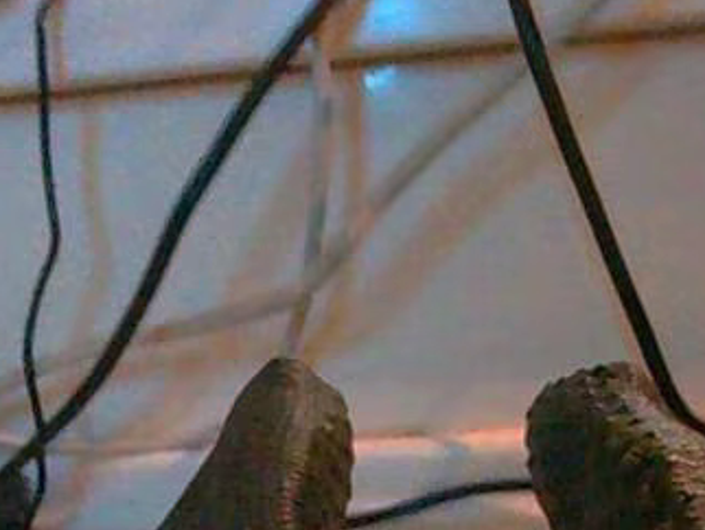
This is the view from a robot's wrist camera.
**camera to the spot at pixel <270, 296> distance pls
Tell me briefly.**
Relative to the camera, the spot at pixel <270, 296> sits at a depth of 0.383m.

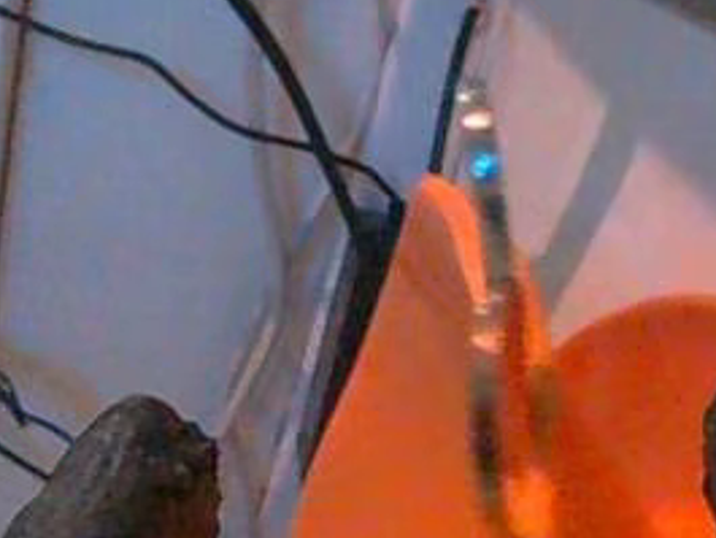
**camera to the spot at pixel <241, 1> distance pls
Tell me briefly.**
Relative to the camera, the spot at pixel <241, 1> sits at a depth of 0.442m.

